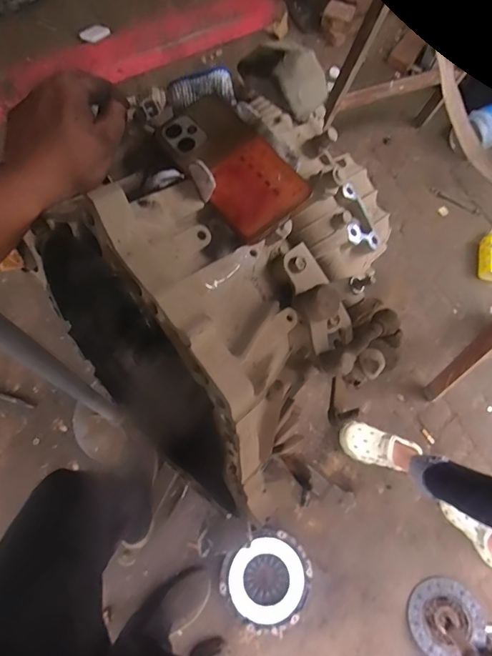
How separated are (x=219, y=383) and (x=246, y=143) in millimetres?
229

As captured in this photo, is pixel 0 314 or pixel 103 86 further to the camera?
pixel 0 314

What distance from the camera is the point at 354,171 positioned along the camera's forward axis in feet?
1.691

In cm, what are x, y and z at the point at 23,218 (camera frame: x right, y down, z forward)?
(-18.8, -9.3, 35.7)

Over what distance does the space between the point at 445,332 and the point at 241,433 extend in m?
1.352

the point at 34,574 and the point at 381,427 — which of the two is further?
the point at 381,427

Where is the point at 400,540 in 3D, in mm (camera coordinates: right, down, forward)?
(458, 633, 1254)

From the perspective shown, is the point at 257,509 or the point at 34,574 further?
the point at 34,574

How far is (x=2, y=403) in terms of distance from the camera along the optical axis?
1349 mm

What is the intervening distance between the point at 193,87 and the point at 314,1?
1.956 m

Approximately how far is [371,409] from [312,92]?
121.6cm

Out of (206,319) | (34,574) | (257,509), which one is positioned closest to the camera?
(206,319)

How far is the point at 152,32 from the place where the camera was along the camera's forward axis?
1726 millimetres

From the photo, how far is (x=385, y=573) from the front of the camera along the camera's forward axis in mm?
1226

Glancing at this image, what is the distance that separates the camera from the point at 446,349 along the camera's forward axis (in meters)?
1.447

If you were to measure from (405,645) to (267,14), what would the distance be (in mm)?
2383

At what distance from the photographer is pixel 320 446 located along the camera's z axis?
1.333m

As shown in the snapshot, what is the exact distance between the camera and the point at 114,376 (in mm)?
570

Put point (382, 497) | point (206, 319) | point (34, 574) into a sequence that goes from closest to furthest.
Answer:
point (206, 319), point (34, 574), point (382, 497)

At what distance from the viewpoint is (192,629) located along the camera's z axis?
1.153 metres

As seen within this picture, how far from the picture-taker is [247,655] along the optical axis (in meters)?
1.155

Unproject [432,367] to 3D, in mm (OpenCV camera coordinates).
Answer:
(632, 135, 1429)

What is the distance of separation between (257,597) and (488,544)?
685mm
